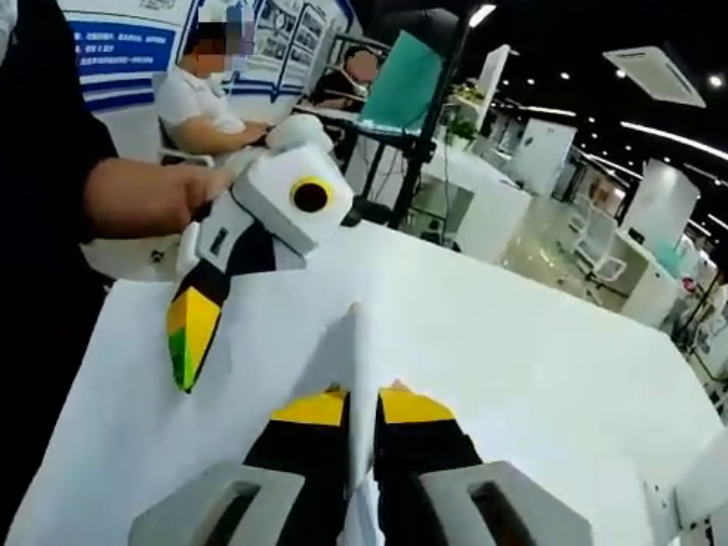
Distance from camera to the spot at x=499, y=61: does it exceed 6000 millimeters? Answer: no
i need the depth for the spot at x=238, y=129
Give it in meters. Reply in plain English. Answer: In camera coordinates, the spot at x=238, y=129 has a depth of 1.158 meters.
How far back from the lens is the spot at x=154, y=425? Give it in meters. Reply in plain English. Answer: The spot at x=154, y=425 sits 0.161 meters from the camera.
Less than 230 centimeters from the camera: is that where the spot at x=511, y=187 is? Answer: yes
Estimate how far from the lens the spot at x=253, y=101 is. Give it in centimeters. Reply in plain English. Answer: Seen from the camera, the spot at x=253, y=101 lies at a depth of 255.4 centimeters.
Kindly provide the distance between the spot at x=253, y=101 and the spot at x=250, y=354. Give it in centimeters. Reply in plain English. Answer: The real-world distance between the spot at x=253, y=101 and the spot at x=250, y=354 is approximately 303.8 centimeters.
